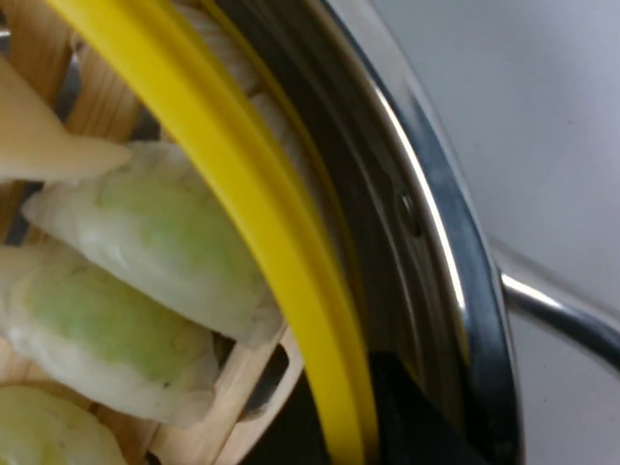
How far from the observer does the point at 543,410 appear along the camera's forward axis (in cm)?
15.7

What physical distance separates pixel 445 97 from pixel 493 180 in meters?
0.026

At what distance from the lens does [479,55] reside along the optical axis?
15.8cm

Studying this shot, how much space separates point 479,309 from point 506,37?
0.300ft

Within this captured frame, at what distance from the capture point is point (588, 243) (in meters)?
0.154

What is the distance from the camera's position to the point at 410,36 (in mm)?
161

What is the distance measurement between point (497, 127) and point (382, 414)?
0.319ft

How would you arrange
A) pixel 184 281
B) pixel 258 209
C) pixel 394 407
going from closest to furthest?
pixel 258 209 → pixel 394 407 → pixel 184 281

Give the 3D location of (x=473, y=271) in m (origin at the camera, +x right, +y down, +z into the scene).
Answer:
(0.027, 0.007, 0.097)

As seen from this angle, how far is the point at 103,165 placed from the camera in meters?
0.123

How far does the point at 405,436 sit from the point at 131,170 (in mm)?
77

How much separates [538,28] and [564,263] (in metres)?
0.063

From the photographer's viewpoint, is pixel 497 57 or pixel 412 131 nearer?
pixel 412 131

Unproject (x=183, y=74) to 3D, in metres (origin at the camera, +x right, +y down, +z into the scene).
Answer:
(-0.014, -0.017, 0.065)

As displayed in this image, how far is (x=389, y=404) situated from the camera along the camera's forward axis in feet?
0.297

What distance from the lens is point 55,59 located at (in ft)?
0.411

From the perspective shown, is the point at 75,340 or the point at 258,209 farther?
the point at 75,340

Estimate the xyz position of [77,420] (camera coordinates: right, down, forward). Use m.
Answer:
(-0.055, 0.045, 0.142)

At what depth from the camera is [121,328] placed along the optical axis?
0.128m

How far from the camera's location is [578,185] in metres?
0.155

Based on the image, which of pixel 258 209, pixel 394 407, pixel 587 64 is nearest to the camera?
pixel 258 209

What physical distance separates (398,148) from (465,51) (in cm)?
7.7

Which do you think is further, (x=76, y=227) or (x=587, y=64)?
(x=587, y=64)
